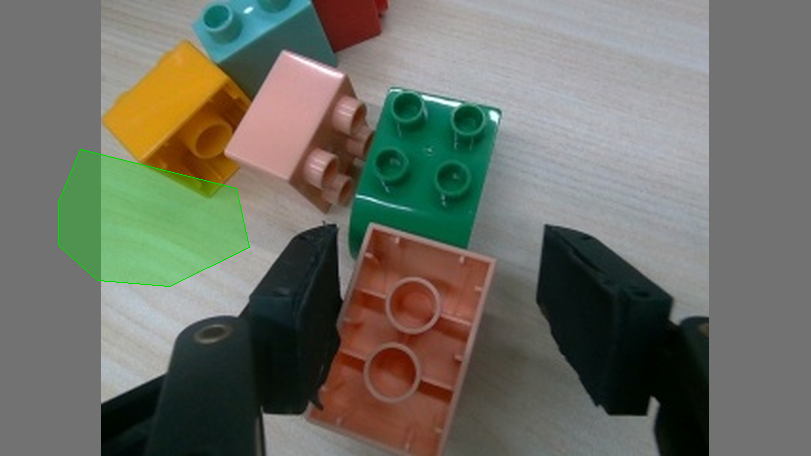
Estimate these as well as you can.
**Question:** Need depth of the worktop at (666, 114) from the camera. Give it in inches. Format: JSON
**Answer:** {"value_in": 4.9}

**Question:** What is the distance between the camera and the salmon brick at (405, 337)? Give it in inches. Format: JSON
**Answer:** {"value_in": 3.3}

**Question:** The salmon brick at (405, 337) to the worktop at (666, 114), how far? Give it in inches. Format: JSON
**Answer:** {"value_in": 4.2}

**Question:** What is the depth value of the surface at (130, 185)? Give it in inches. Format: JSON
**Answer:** {"value_in": 5.4}

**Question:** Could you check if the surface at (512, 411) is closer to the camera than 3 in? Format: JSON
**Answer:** {"value": false}

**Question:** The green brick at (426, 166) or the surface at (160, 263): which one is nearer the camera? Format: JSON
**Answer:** {"value": "green brick at (426, 166)"}

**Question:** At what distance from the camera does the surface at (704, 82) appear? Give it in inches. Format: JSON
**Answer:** {"value_in": 5.0}

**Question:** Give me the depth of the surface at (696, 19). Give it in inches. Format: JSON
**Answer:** {"value_in": 5.2}

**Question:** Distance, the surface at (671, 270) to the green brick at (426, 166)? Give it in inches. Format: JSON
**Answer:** {"value_in": 2.9}

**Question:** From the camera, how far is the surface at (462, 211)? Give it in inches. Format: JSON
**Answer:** {"value_in": 4.1}

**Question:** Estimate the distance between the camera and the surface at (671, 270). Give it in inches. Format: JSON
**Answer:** {"value_in": 4.5}

